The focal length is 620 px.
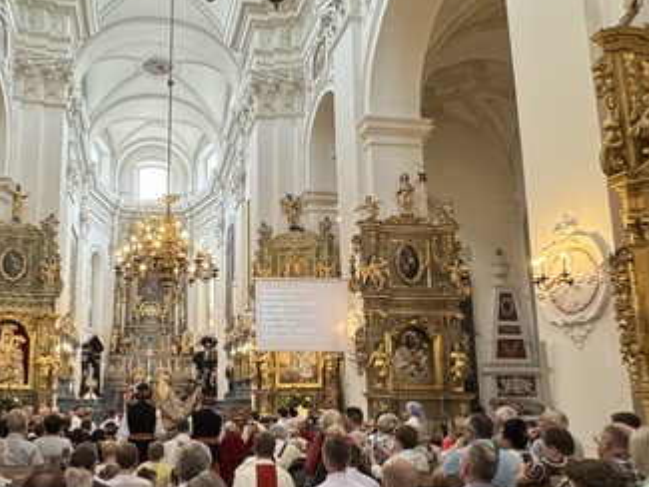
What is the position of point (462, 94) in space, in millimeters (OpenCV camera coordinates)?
(3125, -3489, 16490)

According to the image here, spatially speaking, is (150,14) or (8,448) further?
(150,14)

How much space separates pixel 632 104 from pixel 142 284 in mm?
23806

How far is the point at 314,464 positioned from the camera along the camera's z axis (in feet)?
17.7

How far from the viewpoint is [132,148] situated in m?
30.4

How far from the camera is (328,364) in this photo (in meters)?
11.7

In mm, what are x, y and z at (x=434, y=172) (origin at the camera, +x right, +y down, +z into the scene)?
(2567, -1675, 16729)

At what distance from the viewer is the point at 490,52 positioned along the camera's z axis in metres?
15.4

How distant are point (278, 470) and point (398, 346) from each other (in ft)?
19.9

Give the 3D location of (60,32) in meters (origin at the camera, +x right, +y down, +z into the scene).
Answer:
(-6.57, -5.18, 15.07)

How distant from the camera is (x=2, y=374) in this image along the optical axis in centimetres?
1094

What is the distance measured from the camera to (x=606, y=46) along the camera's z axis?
18.8 feet

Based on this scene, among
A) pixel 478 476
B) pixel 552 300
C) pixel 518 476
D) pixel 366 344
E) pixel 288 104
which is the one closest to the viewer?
pixel 478 476

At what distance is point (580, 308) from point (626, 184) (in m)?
1.07

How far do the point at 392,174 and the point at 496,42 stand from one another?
574 centimetres

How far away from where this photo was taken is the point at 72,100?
16.8 meters

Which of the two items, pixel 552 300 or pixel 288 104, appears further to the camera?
pixel 288 104

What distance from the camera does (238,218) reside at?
769 inches

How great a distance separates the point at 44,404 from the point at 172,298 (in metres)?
14.1

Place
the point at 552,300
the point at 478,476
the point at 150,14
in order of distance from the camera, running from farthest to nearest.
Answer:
the point at 150,14 > the point at 552,300 > the point at 478,476

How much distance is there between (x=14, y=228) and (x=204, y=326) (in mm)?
15680

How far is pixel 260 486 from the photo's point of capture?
436 cm
